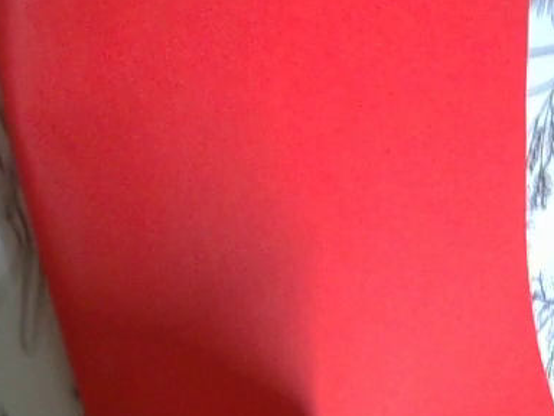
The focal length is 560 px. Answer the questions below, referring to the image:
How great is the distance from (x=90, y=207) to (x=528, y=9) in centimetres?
9.0

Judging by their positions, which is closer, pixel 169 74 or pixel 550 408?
pixel 169 74

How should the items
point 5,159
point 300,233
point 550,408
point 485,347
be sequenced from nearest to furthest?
point 5,159 < point 300,233 < point 485,347 < point 550,408

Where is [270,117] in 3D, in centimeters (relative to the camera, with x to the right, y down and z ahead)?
(-0.1, -1.1, 7.3)

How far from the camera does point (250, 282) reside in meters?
0.075

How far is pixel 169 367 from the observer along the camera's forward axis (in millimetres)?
69

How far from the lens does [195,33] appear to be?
0.064 m

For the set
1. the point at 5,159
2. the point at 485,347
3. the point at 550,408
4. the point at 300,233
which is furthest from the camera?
the point at 550,408

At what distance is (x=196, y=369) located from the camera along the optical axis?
7.2 centimetres

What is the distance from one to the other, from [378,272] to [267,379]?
26 mm

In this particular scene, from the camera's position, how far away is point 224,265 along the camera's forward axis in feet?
0.237

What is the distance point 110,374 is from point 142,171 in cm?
2.4

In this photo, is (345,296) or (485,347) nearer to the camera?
(345,296)

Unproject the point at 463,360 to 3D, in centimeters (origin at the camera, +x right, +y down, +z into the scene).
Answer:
(3.9, 3.2, 11.3)

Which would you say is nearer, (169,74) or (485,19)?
(169,74)

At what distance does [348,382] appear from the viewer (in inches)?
3.60

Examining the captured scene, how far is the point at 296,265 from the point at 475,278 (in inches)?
1.92

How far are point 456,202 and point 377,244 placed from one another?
2.2cm

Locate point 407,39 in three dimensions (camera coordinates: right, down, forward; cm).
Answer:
(2.0, -2.5, 8.6)

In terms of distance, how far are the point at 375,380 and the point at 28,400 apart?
0.188 ft

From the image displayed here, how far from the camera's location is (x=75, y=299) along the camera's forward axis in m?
0.061

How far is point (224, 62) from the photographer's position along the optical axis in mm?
67

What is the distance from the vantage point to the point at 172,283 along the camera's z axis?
0.223 feet
